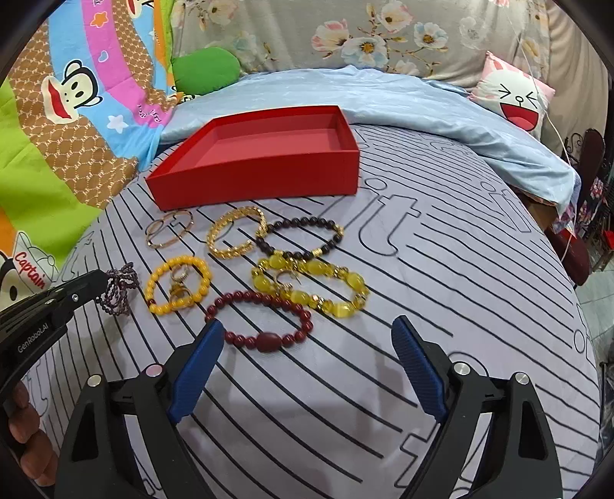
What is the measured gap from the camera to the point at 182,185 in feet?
0.750

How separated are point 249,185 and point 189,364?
0.196 meters

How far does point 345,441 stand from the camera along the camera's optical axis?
0.101 m

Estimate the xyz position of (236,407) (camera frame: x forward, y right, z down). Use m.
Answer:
(0.118, -0.043, 0.089)

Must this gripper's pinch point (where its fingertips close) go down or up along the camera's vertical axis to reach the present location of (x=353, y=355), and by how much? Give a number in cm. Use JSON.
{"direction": "down", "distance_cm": 2.4}

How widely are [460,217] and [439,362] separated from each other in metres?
0.201

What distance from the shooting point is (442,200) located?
235mm

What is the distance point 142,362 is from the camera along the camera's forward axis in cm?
13.4

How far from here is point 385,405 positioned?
4.48 inches

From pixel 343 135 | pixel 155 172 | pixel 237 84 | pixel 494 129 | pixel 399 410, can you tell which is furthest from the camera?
pixel 237 84

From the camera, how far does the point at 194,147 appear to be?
32.5 centimetres

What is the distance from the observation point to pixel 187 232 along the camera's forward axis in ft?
0.744

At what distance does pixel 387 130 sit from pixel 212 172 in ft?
1.108

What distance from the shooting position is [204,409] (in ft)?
0.378

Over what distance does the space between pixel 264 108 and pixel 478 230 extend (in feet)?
1.512

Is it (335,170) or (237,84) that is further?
(237,84)

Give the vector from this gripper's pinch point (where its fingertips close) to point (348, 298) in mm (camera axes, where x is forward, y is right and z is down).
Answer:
(37, 27, -8)

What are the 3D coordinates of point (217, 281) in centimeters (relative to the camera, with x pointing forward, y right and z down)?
(18.3, -7.4, 1.9)

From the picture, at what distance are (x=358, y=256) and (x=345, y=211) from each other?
0.187 ft

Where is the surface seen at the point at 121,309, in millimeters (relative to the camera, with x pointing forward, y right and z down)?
(148, -155, 43)

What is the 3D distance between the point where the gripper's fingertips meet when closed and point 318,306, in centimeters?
3.2

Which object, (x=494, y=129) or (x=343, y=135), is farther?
(x=494, y=129)

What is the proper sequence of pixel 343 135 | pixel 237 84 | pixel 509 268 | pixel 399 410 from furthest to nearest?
pixel 237 84, pixel 343 135, pixel 509 268, pixel 399 410

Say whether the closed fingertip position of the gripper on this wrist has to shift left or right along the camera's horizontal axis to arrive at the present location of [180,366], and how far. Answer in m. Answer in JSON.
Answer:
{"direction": "left", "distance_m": 0.048}

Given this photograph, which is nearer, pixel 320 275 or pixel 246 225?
pixel 320 275

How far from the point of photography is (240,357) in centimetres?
14.1

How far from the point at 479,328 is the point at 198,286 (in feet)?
0.726
